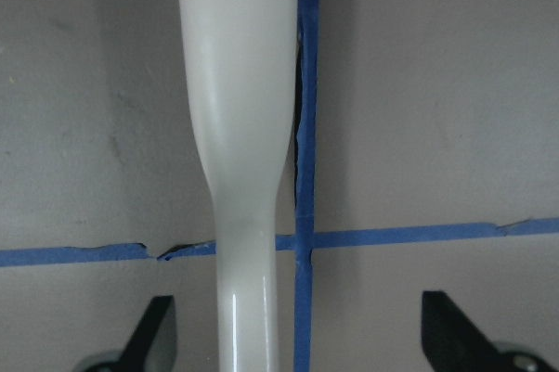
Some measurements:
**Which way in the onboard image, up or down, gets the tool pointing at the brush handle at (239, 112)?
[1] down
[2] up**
[2] up

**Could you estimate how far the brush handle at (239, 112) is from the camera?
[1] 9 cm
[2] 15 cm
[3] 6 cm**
[2] 15 cm

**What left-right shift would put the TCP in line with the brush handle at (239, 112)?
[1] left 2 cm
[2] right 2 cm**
[1] left 2 cm

